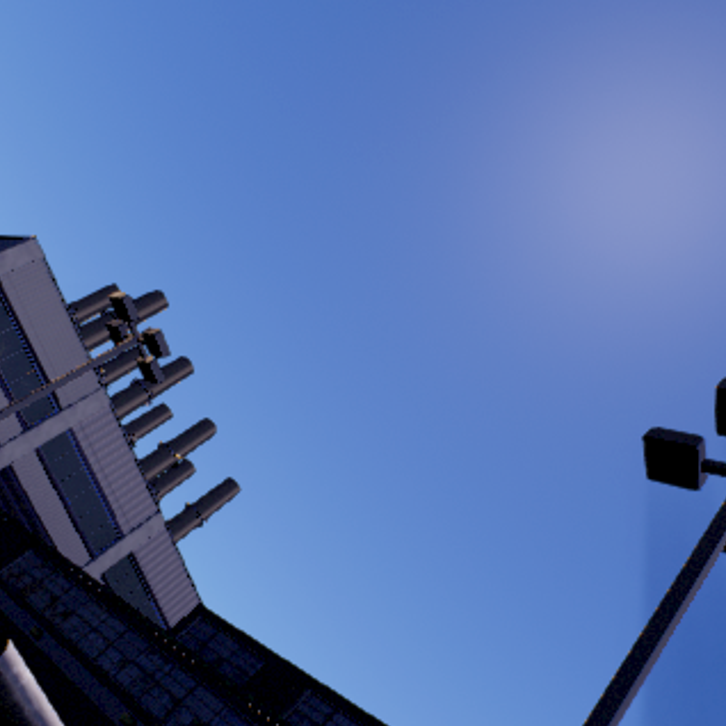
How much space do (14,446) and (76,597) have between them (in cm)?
1146

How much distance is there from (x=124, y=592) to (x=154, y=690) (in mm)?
20385

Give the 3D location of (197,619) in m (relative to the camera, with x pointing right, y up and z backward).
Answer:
(-6.20, -9.52, -26.73)

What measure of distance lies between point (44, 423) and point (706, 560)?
32593mm

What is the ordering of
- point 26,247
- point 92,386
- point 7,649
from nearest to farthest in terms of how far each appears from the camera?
point 7,649 → point 26,247 → point 92,386

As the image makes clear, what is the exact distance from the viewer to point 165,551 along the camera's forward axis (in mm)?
40572

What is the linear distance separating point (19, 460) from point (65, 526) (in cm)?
439

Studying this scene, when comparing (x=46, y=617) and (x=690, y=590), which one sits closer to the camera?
(x=690, y=590)

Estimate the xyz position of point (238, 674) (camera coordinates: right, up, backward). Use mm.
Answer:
(-4209, -10381, -24087)

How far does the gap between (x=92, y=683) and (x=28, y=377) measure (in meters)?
17.4

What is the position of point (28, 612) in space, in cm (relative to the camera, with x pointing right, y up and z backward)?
(-1146, -853, -2435)

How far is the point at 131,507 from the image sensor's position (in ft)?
127

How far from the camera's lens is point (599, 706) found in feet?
21.3

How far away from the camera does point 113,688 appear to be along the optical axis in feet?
67.4

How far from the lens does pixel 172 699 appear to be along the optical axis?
19.9 meters

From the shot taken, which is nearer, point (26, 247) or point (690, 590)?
point (690, 590)

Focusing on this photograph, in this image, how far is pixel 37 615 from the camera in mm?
24209

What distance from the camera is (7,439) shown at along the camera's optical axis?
33306 millimetres

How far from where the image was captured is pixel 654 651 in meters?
6.87

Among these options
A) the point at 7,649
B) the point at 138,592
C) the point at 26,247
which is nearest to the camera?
the point at 7,649

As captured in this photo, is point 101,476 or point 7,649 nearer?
point 7,649

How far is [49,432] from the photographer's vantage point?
3447cm

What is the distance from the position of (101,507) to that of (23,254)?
13531 millimetres
